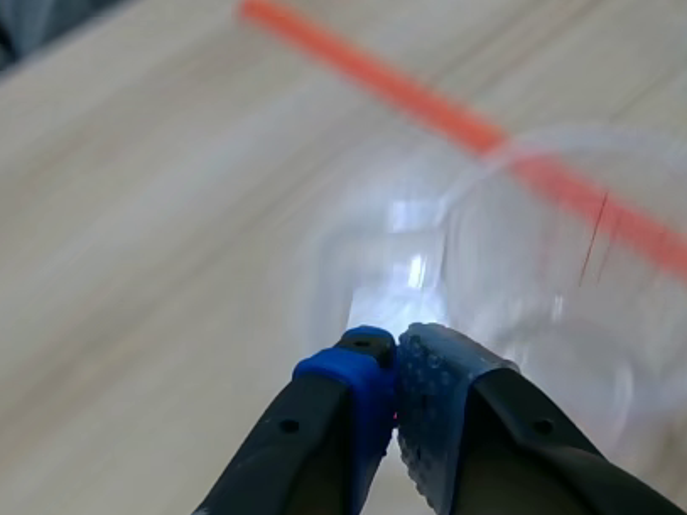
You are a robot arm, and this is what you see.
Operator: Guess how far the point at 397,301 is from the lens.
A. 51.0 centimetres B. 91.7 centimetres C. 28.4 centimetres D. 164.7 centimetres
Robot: C
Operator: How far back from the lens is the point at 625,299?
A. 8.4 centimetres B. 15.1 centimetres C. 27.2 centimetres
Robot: C
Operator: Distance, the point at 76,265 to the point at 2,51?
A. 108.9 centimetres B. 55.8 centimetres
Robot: B
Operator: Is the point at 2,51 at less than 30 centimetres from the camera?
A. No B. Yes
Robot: A
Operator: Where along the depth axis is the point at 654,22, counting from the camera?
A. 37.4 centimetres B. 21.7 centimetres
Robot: A
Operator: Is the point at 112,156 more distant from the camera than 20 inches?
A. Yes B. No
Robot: B
